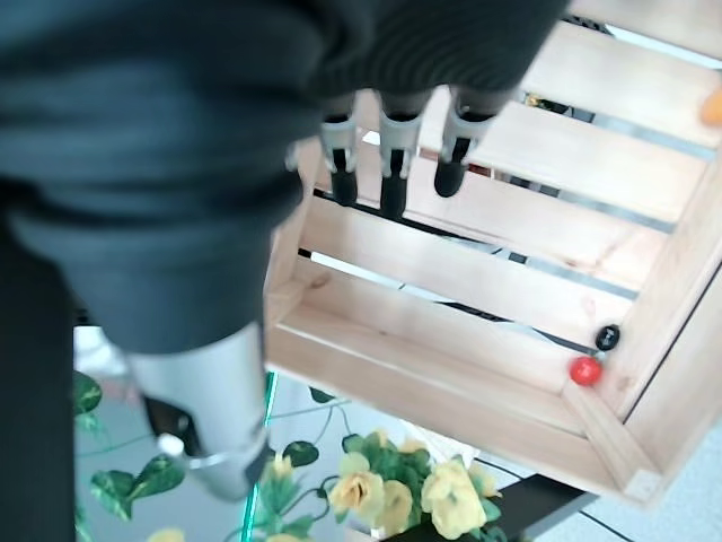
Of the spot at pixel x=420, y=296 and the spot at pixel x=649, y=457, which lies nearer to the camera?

the spot at pixel x=649, y=457

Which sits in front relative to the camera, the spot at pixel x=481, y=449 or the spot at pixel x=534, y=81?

the spot at pixel x=481, y=449

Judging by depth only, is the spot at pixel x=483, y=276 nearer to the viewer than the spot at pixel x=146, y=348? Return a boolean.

false

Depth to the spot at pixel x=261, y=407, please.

approx. 7.8 cm

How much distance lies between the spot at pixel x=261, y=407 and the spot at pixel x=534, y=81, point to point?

approx. 32.4 cm

